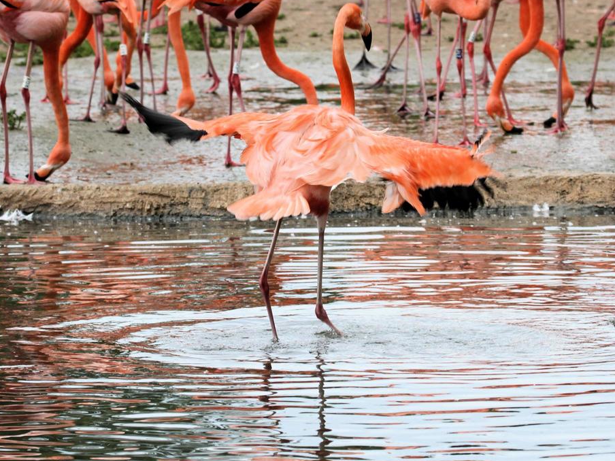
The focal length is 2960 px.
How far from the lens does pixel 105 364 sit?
9490 mm

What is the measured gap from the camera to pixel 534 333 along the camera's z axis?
402 inches

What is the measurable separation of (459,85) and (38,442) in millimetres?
15028

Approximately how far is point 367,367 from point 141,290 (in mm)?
2499

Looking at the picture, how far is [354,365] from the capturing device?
955 centimetres

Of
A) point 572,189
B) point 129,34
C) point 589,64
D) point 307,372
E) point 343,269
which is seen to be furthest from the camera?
point 589,64

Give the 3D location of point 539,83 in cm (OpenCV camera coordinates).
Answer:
(187, -119, 2385)

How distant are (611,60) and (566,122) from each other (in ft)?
18.0

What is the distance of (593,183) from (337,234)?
1748 millimetres

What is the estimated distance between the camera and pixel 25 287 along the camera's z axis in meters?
11.9

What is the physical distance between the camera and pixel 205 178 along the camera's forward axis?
17.5 meters

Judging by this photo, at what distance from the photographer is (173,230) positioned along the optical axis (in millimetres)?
15004

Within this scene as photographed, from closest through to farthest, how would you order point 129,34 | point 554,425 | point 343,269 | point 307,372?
1. point 554,425
2. point 307,372
3. point 343,269
4. point 129,34

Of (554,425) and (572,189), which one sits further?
(572,189)

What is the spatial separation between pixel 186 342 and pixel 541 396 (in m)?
1.93

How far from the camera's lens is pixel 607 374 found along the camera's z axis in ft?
29.9

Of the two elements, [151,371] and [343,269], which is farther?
[343,269]

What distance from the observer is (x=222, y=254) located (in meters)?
13.6

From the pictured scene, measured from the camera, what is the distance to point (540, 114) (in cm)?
2131

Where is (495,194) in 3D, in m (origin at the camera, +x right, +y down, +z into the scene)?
(0.99, -0.19, 15.60)

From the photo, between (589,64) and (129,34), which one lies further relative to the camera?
(589,64)

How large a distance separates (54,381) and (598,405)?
173 cm

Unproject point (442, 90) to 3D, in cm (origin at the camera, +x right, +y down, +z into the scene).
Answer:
(89, -92, 1943)
